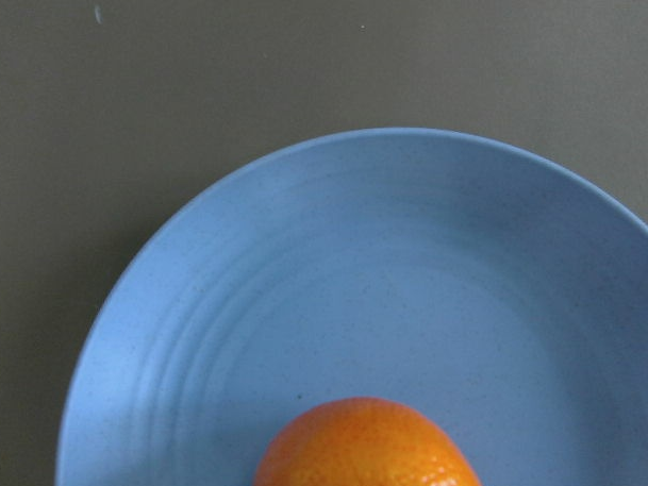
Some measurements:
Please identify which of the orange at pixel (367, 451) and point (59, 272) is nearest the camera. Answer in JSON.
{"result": "orange at pixel (367, 451)"}
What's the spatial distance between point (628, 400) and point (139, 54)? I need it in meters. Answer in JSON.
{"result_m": 0.25}
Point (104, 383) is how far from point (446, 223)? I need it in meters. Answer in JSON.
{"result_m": 0.14}
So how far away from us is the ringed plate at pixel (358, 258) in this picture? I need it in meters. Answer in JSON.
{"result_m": 0.19}
